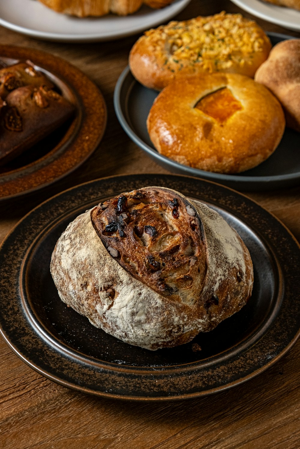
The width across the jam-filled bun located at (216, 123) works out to 11 cm.
